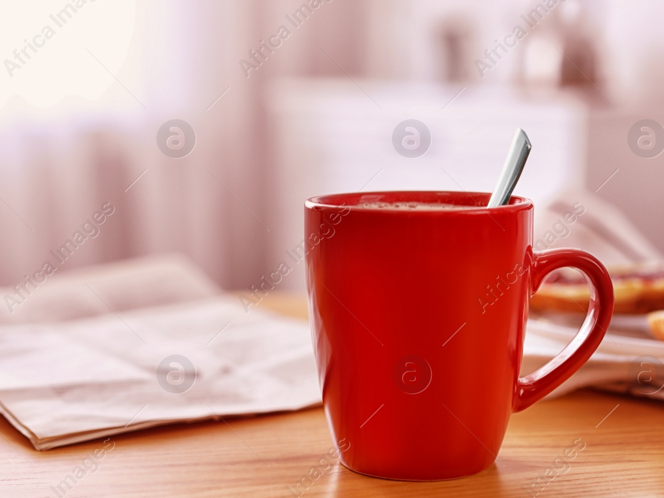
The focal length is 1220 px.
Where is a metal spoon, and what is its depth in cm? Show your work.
Pixel: (511, 169)
Opposite edges: (496, 206), (525, 133)
Apparent size = sqrt((525 - 496)^2 + (206 - 133)^2) = 79 px
True size: about 2.9 cm
Depth = focal length * true size / apparent size = 1220 * 2.9 / 79 = 44.8 cm
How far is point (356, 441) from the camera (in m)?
0.455
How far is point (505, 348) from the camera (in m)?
0.451
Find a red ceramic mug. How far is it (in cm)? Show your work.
Pixel: (432, 324)
Opposite edges: (426, 477), (438, 192)
Apparent size = sqrt((438 - 426)^2 + (477 - 192)^2) = 285 px
True size: about 10.4 cm
Depth = focal length * true size / apparent size = 1220 * 10.4 / 285 = 44.5 cm
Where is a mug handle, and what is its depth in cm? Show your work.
Pixel: (586, 333)
Opposite edges: (529, 406), (587, 254)
Apparent size = sqrt((587 - 529)^2 + (406 - 254)^2) = 163 px
True size: about 6.2 cm
Depth = focal length * true size / apparent size = 1220 * 6.2 / 163 = 46.4 cm
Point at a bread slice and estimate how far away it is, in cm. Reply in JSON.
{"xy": [645, 286], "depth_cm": 60.4}
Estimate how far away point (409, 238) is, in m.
0.433
